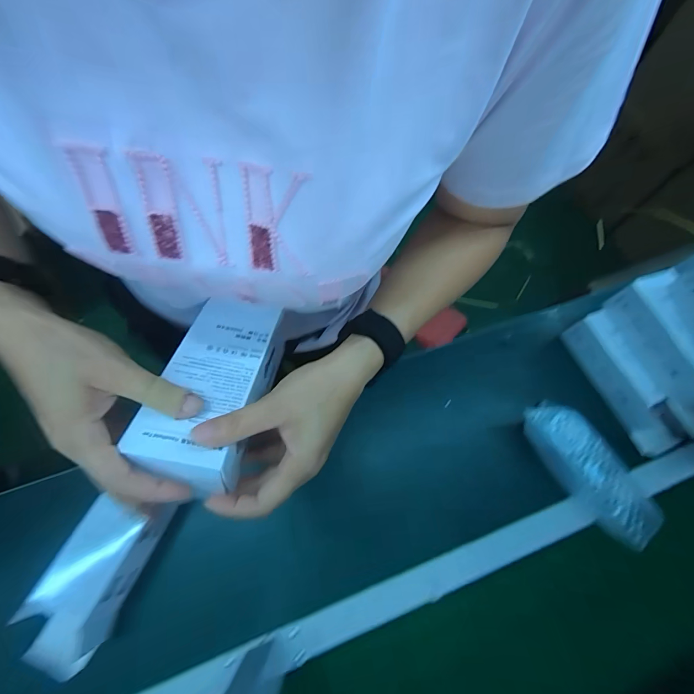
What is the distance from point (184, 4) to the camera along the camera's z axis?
11.8 centimetres

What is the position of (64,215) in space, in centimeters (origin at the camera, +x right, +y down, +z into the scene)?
(-14.6, -6.8, 17.2)

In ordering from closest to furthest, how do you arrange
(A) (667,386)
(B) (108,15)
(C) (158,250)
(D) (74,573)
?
(B) (108,15), (C) (158,250), (D) (74,573), (A) (667,386)

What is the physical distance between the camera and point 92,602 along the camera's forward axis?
1.275ft

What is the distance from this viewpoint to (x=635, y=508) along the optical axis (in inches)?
17.38

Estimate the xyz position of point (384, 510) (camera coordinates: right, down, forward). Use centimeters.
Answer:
(6.5, 28.1, 57.2)

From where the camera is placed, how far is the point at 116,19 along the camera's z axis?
0.120 m

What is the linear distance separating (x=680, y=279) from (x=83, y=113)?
680 mm

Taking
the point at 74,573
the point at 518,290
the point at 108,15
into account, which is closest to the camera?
the point at 108,15

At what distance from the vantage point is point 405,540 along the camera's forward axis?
540 millimetres

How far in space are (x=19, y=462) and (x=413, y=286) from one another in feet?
4.954

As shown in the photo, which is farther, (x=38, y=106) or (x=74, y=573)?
(x=74, y=573)

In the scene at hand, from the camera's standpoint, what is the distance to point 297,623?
44.7 cm

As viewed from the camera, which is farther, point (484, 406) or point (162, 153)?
point (484, 406)

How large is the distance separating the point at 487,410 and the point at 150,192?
56.1 centimetres

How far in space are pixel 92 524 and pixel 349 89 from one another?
0.539 meters

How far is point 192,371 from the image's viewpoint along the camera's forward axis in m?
0.264

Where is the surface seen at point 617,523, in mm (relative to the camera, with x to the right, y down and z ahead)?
(364, 237, 447)

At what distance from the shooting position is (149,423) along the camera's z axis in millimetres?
232

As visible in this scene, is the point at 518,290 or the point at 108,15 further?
the point at 518,290

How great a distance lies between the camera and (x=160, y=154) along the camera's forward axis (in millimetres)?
152

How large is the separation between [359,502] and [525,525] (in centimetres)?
26.4

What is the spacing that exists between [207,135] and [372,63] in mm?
76
